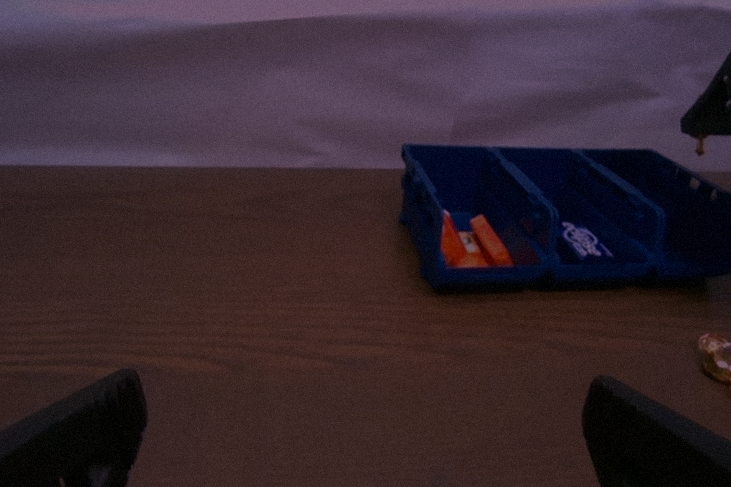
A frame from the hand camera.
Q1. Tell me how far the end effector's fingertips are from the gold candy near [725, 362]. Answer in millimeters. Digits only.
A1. 368

